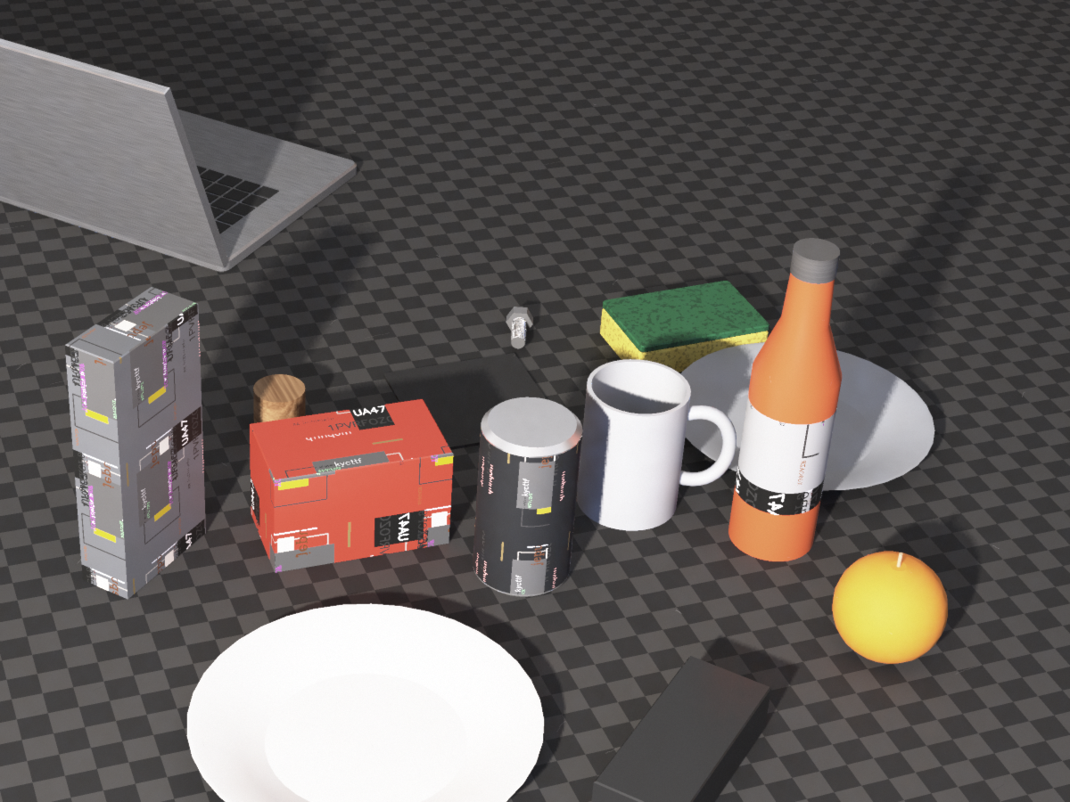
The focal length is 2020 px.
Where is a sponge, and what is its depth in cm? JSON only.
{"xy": [681, 323], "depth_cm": 160.0}
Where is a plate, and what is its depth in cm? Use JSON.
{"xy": [365, 711], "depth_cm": 124.5}
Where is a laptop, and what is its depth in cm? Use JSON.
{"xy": [144, 162], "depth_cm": 160.4}
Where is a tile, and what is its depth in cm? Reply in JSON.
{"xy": [464, 392], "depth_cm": 155.1}
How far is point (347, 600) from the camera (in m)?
1.339
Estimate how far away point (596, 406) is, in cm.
138.3
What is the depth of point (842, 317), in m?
1.687
